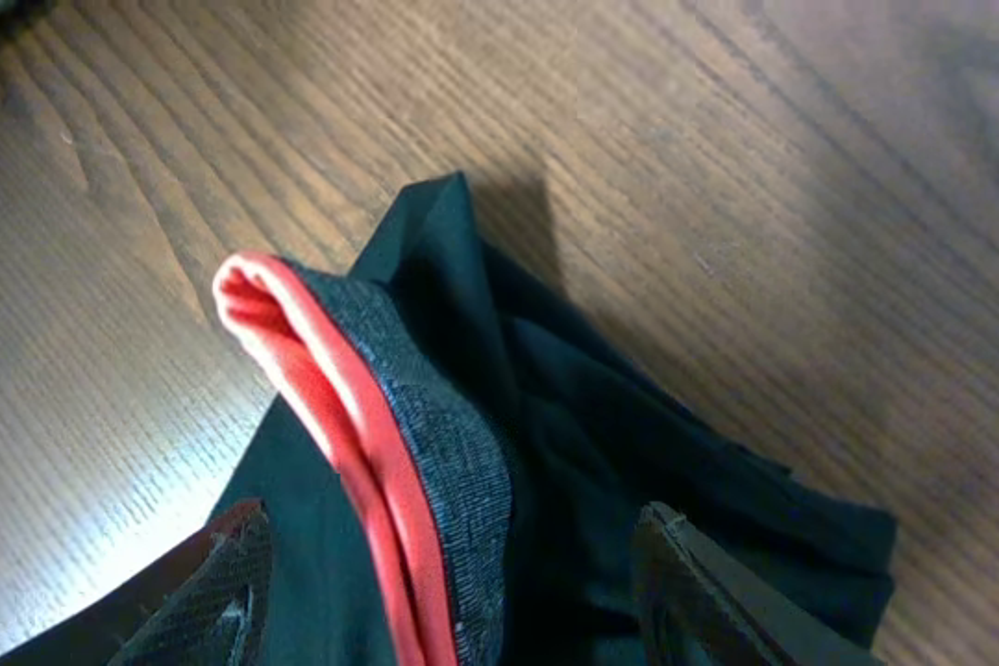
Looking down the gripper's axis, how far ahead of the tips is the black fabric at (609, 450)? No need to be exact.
7 centimetres
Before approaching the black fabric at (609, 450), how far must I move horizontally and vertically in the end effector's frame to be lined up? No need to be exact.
5 centimetres right, 3 centimetres down
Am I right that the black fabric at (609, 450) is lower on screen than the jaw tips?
no
